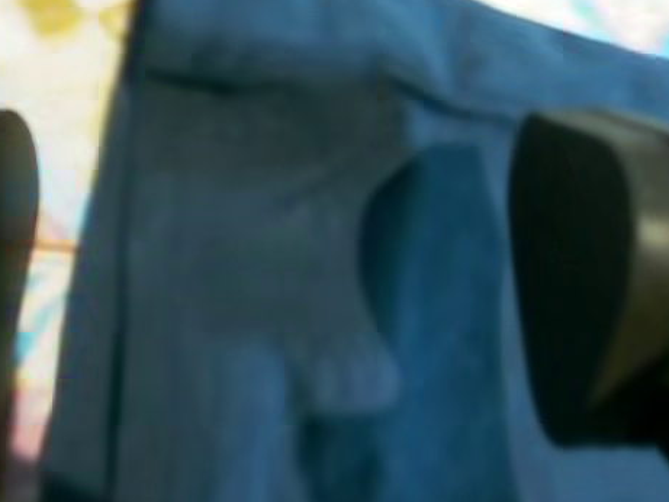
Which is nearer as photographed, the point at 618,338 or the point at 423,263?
the point at 618,338

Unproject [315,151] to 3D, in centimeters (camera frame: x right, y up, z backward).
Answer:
(-0.3, 1.4, -11.3)

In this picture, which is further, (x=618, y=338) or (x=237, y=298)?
(x=237, y=298)

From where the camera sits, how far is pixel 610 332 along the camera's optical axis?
3.12 inches

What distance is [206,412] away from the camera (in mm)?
105

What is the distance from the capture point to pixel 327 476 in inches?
4.29

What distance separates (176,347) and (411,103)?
49 millimetres

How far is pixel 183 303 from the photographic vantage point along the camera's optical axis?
0.11 meters

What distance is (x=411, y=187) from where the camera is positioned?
116 millimetres

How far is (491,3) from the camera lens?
0.464 ft

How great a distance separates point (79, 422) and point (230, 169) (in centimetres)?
3.9

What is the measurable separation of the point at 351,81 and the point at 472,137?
20 mm

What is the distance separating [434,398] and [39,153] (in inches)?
2.61

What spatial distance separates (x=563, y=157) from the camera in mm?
89

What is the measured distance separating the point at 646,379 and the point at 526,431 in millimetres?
40

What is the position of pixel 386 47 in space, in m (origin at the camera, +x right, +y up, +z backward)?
(0.008, 0.030, -0.116)

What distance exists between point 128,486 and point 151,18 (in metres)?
0.07

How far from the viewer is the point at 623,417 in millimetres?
84

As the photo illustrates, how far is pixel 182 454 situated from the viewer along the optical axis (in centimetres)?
10.4

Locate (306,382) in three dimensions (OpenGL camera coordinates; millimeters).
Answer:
(-4, -18, -109)
